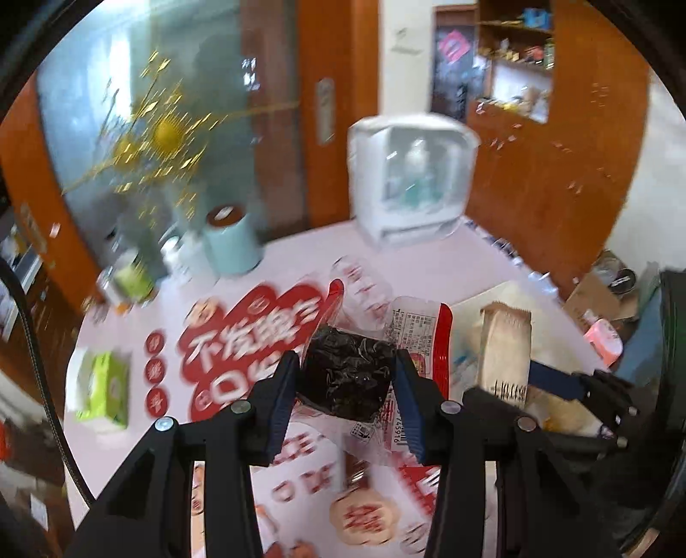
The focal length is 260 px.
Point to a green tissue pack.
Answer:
(104,386)

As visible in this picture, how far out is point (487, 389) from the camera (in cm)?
13.9

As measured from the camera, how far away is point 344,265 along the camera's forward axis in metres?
0.58

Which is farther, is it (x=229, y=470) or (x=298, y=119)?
(x=298, y=119)

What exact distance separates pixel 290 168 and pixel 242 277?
286 millimetres

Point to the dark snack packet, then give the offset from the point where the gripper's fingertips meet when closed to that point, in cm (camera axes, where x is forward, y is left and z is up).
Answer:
(347, 371), offset (-2.3, -0.3, 0.1)

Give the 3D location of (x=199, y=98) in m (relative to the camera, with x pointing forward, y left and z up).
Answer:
(0.375, 0.291, 0.395)

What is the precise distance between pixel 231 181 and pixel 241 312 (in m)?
0.31

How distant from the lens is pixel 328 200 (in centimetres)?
66.8

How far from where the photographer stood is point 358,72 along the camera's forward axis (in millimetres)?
440

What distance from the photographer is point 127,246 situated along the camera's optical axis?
0.43 metres

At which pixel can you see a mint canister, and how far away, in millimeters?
(232,244), 506 millimeters

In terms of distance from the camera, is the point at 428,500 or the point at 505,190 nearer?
the point at 428,500

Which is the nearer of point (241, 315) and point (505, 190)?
point (241, 315)

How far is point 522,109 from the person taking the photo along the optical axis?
1211mm

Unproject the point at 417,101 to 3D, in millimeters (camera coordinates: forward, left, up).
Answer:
(540, -200, 495)

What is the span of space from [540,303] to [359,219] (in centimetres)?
49.5

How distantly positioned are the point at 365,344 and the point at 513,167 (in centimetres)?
208.7

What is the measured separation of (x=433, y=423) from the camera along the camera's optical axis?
0.07 m

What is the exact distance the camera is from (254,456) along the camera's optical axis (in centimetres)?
6.2
